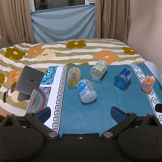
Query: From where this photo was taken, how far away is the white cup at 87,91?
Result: roughly 12.8 in
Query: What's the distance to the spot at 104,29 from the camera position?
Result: roughly 55.2 in
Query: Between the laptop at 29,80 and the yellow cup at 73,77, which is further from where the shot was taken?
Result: the laptop
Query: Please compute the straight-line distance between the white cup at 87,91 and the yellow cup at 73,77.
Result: roughly 3.6 in
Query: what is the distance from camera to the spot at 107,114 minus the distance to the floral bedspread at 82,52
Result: roughly -27.7 in
